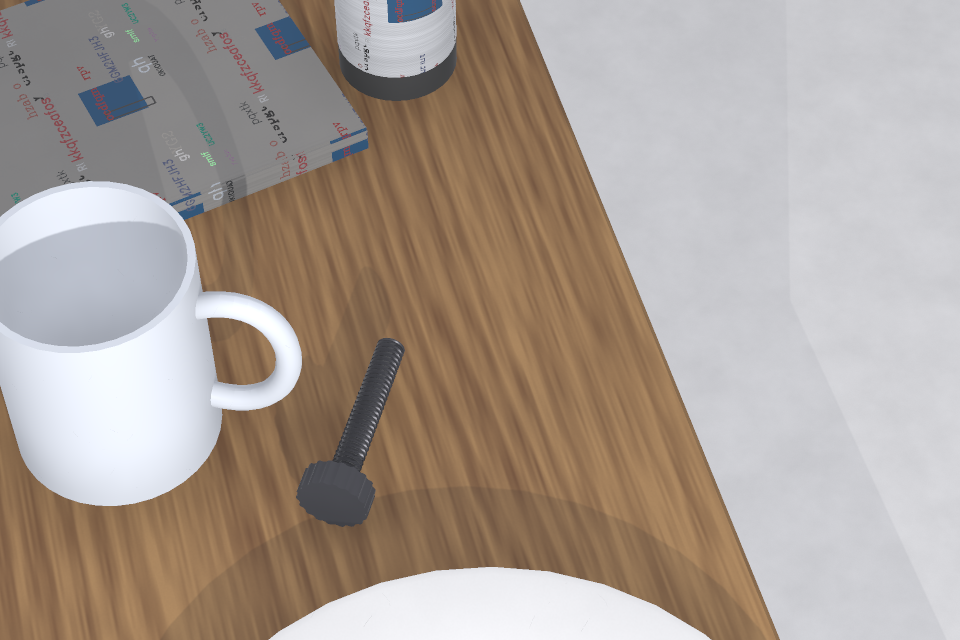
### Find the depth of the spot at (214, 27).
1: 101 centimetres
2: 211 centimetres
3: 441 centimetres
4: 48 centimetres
1

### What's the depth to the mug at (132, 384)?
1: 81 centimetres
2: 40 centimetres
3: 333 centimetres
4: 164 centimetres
1

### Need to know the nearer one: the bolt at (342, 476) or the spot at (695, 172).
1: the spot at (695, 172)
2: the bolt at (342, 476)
2

